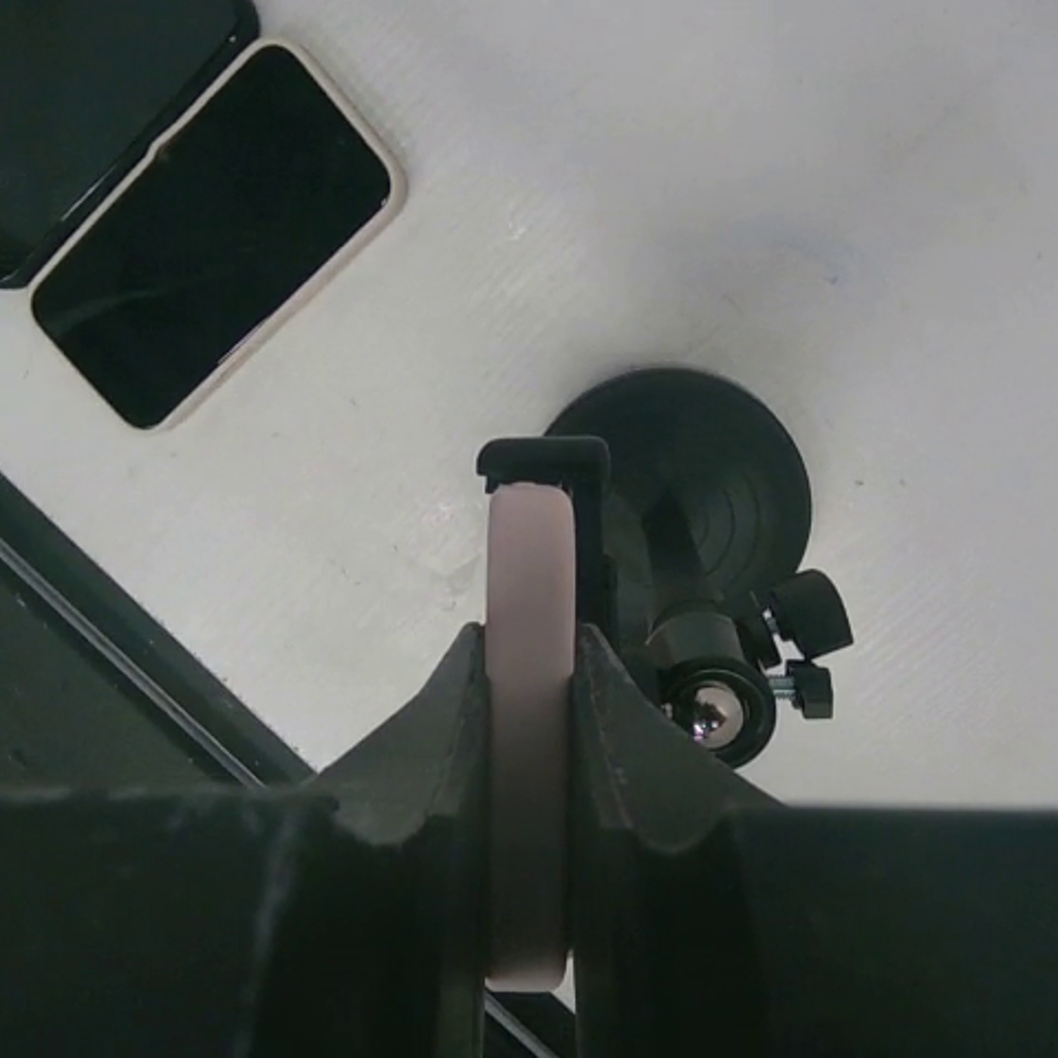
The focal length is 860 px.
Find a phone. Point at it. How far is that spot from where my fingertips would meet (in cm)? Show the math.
Where the fingertips would meet: at (532, 642), depth ~ 14.9 cm
Phone: at (270, 181), depth ~ 31.3 cm
Ahead = object depth - fingertip depth = 31.3 - 14.9 = 16.4 cm
Right of the fingertips ~ -9.8 cm
Down from the fingertips ~ -14.9 cm
Distance = sqrt(ahead**2 + right**2 + down**2) = sqrt(16.4**2 + (-9.8)**2 + (-14.9)**2) = 24.2 cm
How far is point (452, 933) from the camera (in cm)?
7.1
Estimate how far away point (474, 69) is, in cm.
30.7
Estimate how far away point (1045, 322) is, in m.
0.313
